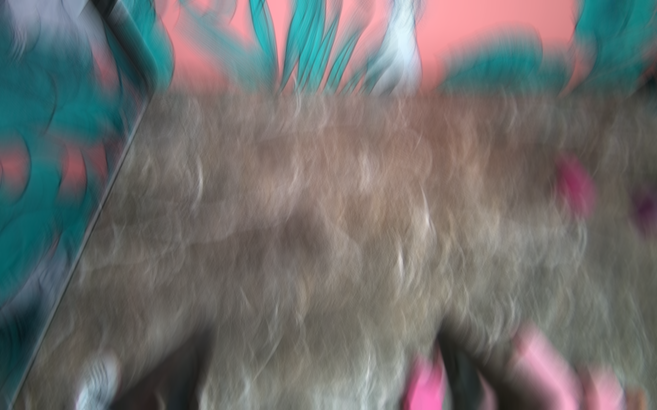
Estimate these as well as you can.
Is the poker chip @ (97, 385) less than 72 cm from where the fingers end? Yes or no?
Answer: Yes.
